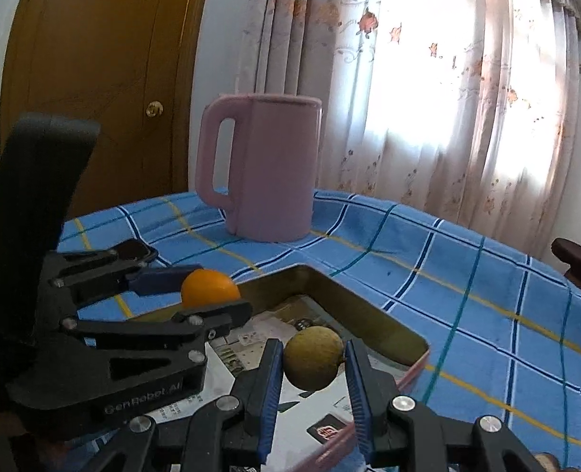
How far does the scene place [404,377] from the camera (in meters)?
0.15

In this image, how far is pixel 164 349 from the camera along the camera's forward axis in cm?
11.2

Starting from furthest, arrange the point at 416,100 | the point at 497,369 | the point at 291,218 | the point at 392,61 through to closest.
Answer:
the point at 416,100 > the point at 392,61 > the point at 291,218 > the point at 497,369

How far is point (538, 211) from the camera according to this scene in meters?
1.52

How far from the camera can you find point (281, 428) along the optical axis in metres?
0.16

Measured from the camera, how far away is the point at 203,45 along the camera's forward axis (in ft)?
2.79

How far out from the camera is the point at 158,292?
0.564 ft

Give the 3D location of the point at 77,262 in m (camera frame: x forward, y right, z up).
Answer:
(0.141, -0.129, -0.011)

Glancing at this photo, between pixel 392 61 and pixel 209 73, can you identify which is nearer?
pixel 209 73

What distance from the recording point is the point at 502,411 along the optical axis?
6.33 inches

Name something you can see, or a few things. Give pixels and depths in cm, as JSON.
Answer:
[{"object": "round brownish-green fruit", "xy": [314, 358], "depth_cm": 10.1}, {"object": "orange fruit", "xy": [209, 287], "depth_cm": 16.6}, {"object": "tin", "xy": [408, 339], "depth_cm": 19.3}]

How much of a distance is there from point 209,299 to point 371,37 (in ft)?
3.67

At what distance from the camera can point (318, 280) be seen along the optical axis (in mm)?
286

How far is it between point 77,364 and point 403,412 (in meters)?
0.11

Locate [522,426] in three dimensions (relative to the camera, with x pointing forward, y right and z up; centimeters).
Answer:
(14.3, 19.1, -15.0)

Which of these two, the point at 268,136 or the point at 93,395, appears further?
the point at 268,136

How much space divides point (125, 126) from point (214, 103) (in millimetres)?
743

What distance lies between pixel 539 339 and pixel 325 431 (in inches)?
11.41
